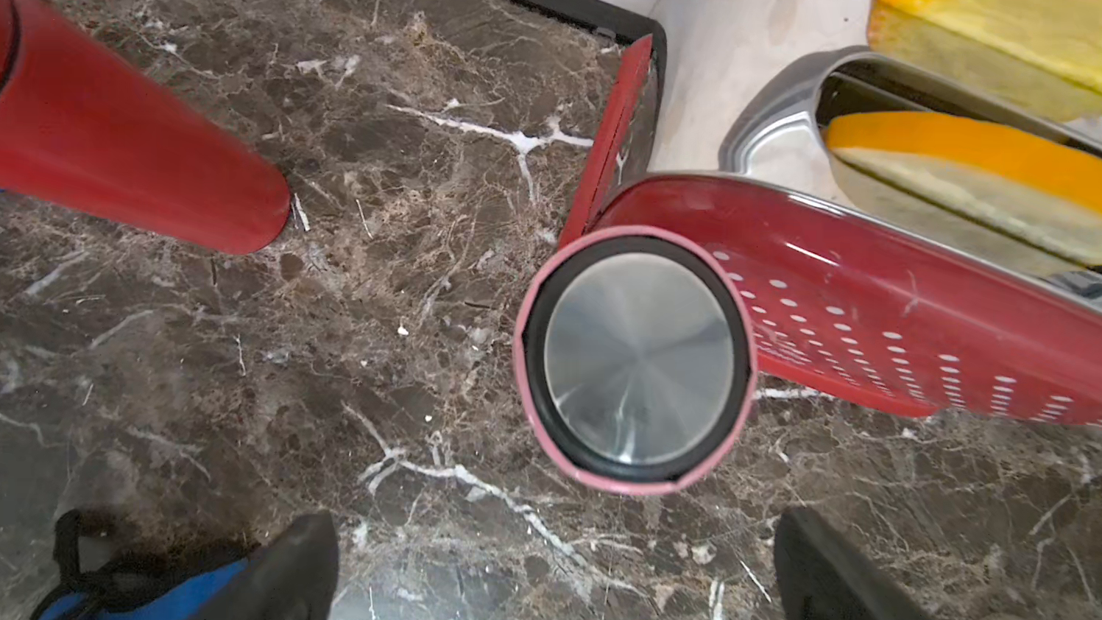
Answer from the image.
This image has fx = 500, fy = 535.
(1) To pick up the pink thermos seen at column 635, row 353, how wide is it across? Use centimeters. No need to be exact.
Solution: 6 cm
(2) Estimate the distance from the camera to the pink thermos seen at column 635, row 353. Use centimeters. No need to be exact.
Solution: 13 cm
